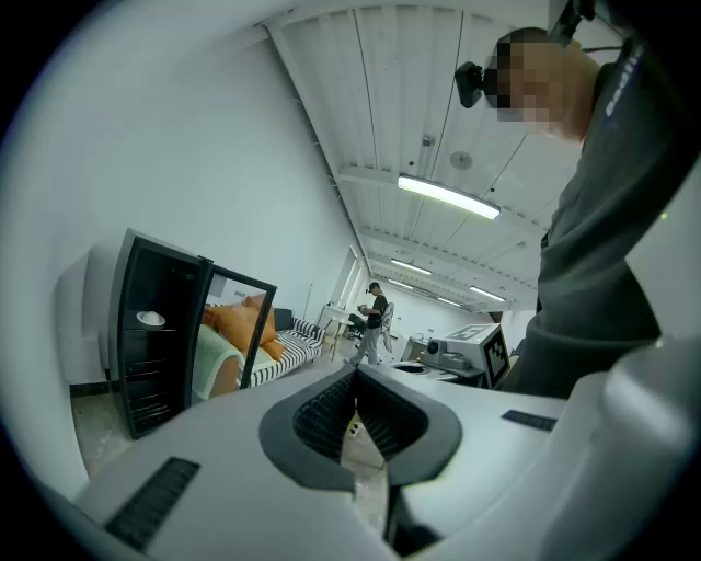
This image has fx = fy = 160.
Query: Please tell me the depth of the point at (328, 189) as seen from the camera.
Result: Looks like 231.3 cm.
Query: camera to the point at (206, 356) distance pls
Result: 73.7 cm from the camera.
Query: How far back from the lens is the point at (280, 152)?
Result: 129.6 cm.
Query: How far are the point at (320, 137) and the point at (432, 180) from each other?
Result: approx 143.5 cm
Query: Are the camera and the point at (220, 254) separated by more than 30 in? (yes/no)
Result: yes
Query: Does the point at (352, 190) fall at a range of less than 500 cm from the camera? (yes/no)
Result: yes
